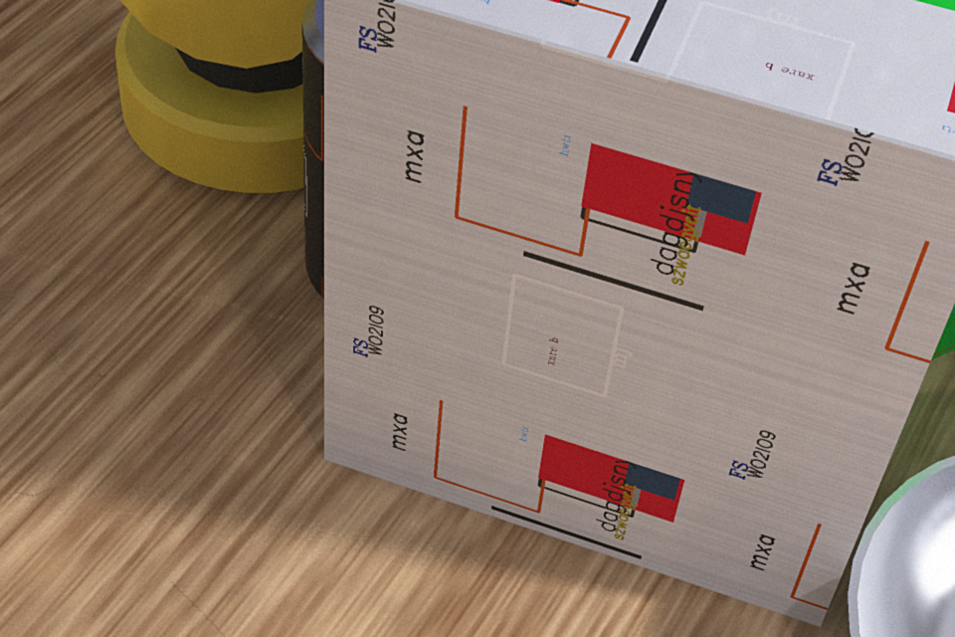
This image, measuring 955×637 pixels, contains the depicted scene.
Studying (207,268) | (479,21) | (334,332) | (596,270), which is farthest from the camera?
(207,268)

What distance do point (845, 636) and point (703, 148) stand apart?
7.95 inches

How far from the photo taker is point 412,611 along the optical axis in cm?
54.5

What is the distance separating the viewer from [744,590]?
21.69 inches

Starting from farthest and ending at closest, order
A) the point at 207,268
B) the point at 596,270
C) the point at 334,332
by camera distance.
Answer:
the point at 207,268, the point at 334,332, the point at 596,270

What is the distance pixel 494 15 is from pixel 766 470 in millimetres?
167

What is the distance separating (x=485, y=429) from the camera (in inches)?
21.20

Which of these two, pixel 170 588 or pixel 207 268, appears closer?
pixel 170 588

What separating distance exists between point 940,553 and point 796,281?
158mm

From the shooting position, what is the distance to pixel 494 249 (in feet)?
1.569

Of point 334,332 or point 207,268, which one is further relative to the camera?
point 207,268

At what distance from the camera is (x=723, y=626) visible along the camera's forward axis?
0.549 metres

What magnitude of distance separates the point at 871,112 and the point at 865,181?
0.017m

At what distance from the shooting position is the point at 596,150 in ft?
1.440

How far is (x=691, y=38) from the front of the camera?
0.424 m

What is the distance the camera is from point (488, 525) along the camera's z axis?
0.570 m

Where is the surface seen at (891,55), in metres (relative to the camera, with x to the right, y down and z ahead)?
(0.105, -0.066, 0.425)

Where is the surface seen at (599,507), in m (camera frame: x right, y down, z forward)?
(0.039, 0.061, 0.546)

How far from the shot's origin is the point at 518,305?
1.612 ft

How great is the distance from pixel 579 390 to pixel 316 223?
13.9cm

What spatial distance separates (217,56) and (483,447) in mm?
188

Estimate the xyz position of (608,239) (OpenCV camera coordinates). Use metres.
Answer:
(0.036, -0.022, 0.460)
